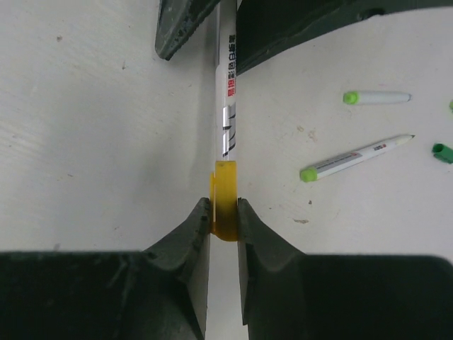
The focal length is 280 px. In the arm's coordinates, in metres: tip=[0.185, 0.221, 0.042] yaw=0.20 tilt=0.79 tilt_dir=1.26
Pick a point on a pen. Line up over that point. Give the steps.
Pen: pixel (333, 166)
Going straight down, the gripper lands at: (224, 204)
Error right in the picture ≈ 0.102 m
Error up in the picture ≈ 0.009 m
Picture right, in the arm's axes = (cos(yaw), sin(yaw)) = (cos(0.20), sin(0.20)) = (0.980, 0.199)
Picture up, in the arm's axes = (-sin(yaw), cos(yaw)) = (-0.199, 0.980)
Move = error right · picture right + error up · picture up = 0.102 · (0.980, 0.199) + 0.009 · (-0.199, 0.980) = (0.098, 0.029) m
Goal = tip + move = (0.185, 0.221) + (0.098, 0.029) = (0.283, 0.250) m
Distance to move = √(0.098² + 0.029²) = 0.102 m
Already lined up (within 0.02 m)? 0.102 ≥ 0.02, so no
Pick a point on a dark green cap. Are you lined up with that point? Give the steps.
Dark green cap: pixel (437, 148)
Going straight down, the gripper lands at: (224, 204)
Error right in the picture ≈ 0.262 m
Error up in the picture ≈ 0.014 m
Picture right, in the arm's axes = (cos(yaw), sin(yaw)) = (cos(0.20), sin(0.20)) = (0.980, 0.199)
Picture up, in the arm's axes = (-sin(yaw), cos(yaw)) = (-0.199, 0.980)
Move = error right · picture right + error up · picture up = 0.262 · (0.980, 0.199) + 0.014 · (-0.199, 0.980) = (0.254, 0.066) m
Goal = tip + move = (0.185, 0.221) + (0.254, 0.066) = (0.439, 0.287) m
Distance to move = √(0.254² + 0.066²) = 0.262 m
Lined up (within 0.02 m)? 0.262 ≥ 0.02, so no
